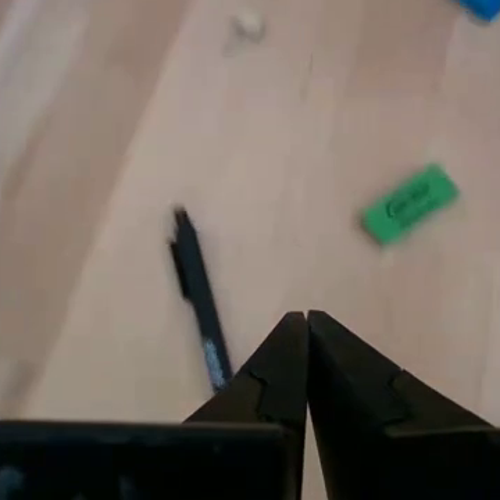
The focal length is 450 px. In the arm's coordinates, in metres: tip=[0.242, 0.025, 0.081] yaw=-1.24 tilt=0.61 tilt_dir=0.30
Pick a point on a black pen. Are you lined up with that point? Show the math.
Black pen: at (197, 297)
Spot straight below the gripper: (269, 353)
Gap right in the image ≈ -0.033 m
Gap up in the image ≈ 0.025 m
Image right, in the arm's axes = (cos(yaw), sin(yaw)) = (cos(-1.24), sin(-1.24)) = (0.325, -0.946)
Image up, in the arm's axes = (-sin(yaw), cos(yaw)) = (0.946, 0.325)
Move = gap right × image right + gap up × image up = -0.033 × (0.325, -0.946) + 0.025 × (0.946, 0.325) = (0.013, 0.039) m
New position = tip + move = (0.242, 0.025) + (0.013, 0.039) = (0.255, 0.064) m
Distance to move = √(0.013² + 0.039²) = 0.041 m
Lined up (within 0.02 m)? 0.041 ≥ 0.02, so no
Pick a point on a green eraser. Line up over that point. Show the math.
Green eraser: at (410, 204)
Spot straight below the gripper: (269, 353)
Gap right in the image ≈ 0.069 m
Gap up in the image ≈ 0.069 m
Image right, in the arm's axes = (cos(yaw), sin(yaw)) = (cos(-1.24), sin(-1.24)) = (0.325, -0.946)
Image up, in the arm's axes = (-sin(yaw), cos(yaw)) = (0.946, 0.325)
Move = gap right × image right + gap up × image up = 0.069 × (0.325, -0.946) + 0.069 × (0.946, 0.325) = (0.088, -0.043) m
New position = tip + move = (0.242, 0.025) + (0.088, -0.043) = (0.330, -0.018) m
Distance to move = √(0.088² + (-0.043)²) = 0.098 m
Already lined up (within 0.02 m)? 0.098 ≥ 0.02, so no
